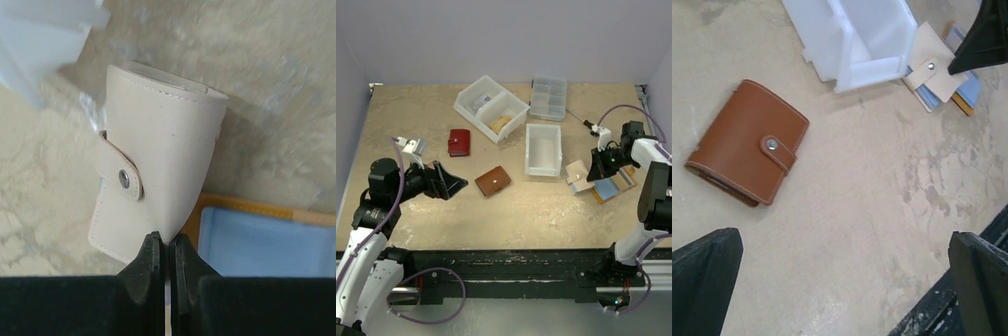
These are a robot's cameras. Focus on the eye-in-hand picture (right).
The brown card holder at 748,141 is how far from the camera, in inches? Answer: 13.3 in
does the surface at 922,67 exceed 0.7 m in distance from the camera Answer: no
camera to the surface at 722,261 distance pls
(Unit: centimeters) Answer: 13.1 cm
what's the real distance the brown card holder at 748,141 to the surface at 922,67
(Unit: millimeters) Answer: 311 mm
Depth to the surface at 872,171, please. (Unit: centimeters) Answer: 43.6 cm
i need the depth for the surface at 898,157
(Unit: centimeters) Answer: 46.7 cm
